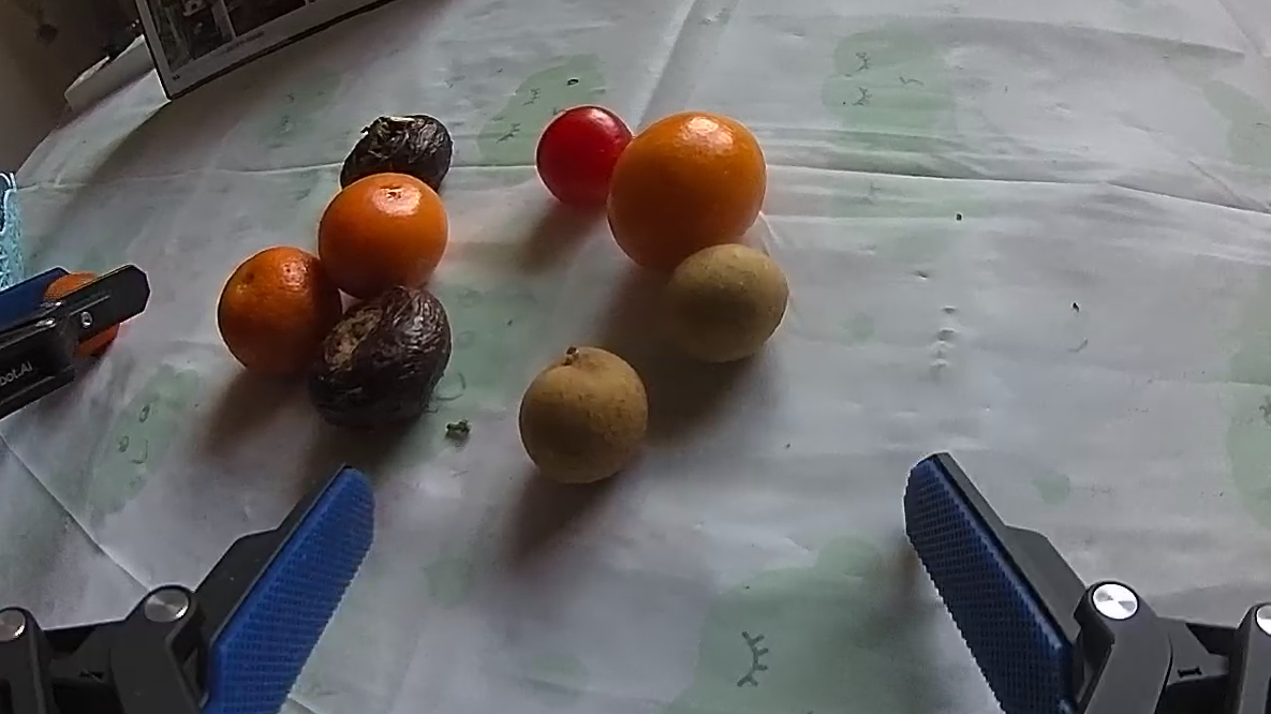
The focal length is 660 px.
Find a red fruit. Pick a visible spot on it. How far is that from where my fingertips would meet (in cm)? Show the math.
Where the fingertips would meet: at (644, 454), depth ≈ 12.9 cm
Red fruit: at (580, 146), depth ≈ 18.3 cm
Ahead = object depth - fingertip depth = 18.3 - 12.9 = 5.4 cm
Right of the fingertips ≈ -1.8 cm
Down from the fingertips ≈ -7.2 cm
Total distance = √(ahead² + right² + down²) = √(5.4² + (-1.8)² + (-7.2)²) = 9.2 cm
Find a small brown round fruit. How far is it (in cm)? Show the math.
Pixel: (587, 407)
Opposite edges: (533, 461), (636, 373)
Apparent span = √((636 - 533)² + (461 - 373)²) = 135 px
Physical span ≈ 2.8 cm
Depth = focal length × physical span / apparent span = 660 × 2.8 / 135 = 13.7 cm
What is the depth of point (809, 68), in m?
0.22
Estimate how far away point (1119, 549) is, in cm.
9.6
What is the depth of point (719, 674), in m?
0.10
